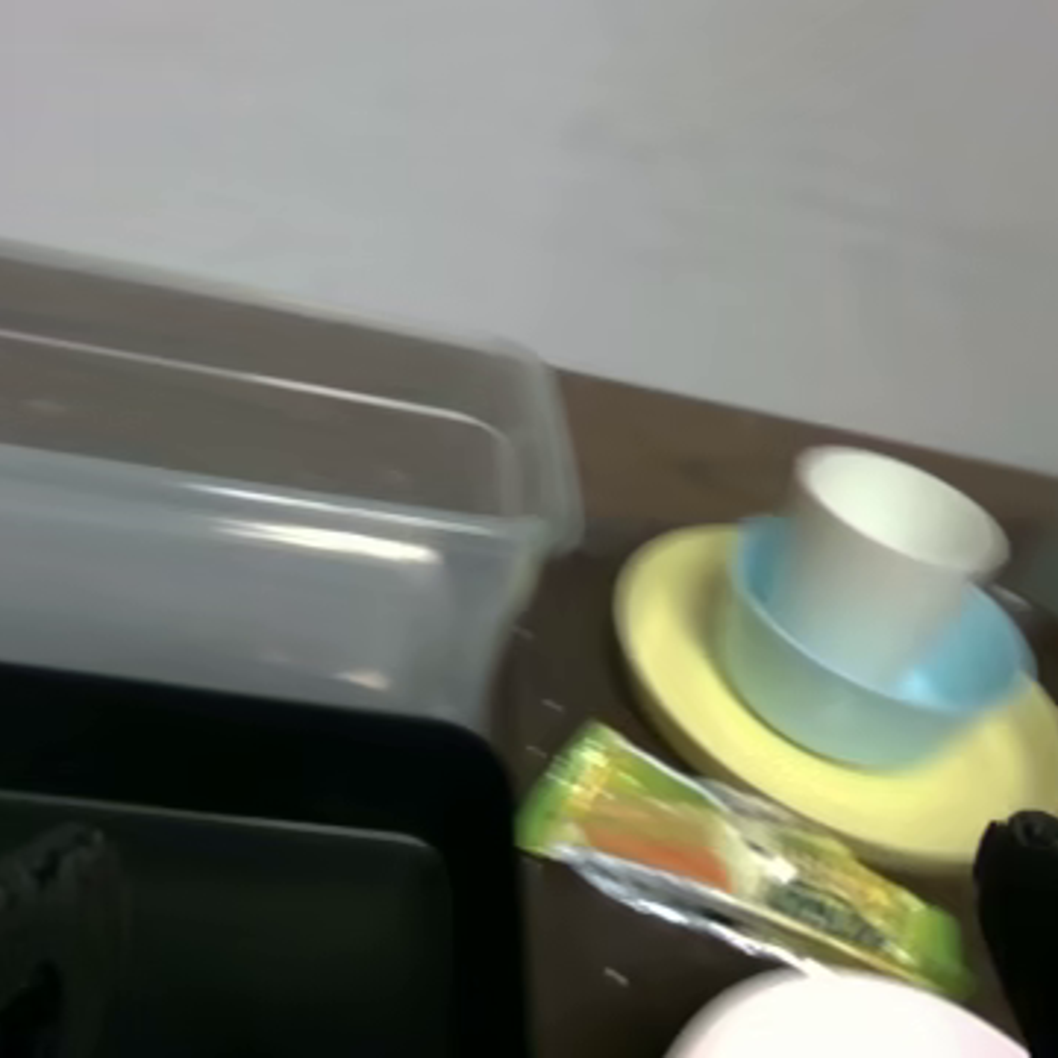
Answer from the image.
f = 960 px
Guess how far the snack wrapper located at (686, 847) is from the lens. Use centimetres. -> 30.3 centimetres
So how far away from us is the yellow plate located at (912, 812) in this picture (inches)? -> 13.5 inches
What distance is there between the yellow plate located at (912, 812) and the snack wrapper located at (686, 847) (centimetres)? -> 9.7 centimetres
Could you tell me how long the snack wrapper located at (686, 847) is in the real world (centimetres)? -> 14.4 centimetres
